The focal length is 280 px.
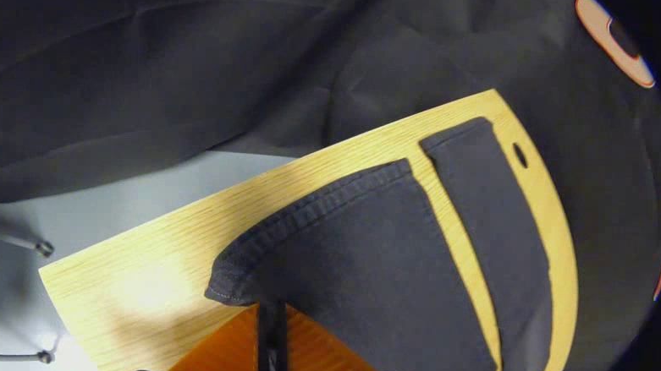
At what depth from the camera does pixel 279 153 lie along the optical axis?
1120 mm

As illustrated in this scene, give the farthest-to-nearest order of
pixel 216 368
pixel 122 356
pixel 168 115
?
1. pixel 168 115
2. pixel 122 356
3. pixel 216 368

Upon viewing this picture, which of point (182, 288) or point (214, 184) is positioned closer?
point (182, 288)

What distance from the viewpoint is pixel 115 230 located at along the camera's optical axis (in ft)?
2.375

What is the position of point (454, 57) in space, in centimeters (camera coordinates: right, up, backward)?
(30.8, 33.5, -52.1)

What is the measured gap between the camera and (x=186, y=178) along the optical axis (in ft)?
3.013

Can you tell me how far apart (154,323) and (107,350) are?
0.139 feet

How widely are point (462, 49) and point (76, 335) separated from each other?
769mm

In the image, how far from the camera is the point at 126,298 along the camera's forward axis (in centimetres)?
10.7

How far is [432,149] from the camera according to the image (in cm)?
24.5

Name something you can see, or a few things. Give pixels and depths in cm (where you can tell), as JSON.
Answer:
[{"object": "grey floor", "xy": [104, 210], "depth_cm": 72.0}, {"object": "dark jeans", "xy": [375, 260]}, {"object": "tabletop", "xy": [520, 155]}, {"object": "cuff", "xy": [239, 281]}, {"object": "wooden table", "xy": [129, 294], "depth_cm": 10.9}]

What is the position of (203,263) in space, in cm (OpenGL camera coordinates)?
(-7.0, -5.0, -13.5)

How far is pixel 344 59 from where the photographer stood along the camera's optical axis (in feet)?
2.169

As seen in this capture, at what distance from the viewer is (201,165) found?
95.8 cm

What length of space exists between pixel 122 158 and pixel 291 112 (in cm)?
56.2

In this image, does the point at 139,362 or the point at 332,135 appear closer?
the point at 139,362

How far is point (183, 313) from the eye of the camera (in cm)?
12.0

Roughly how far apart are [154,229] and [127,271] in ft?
0.110
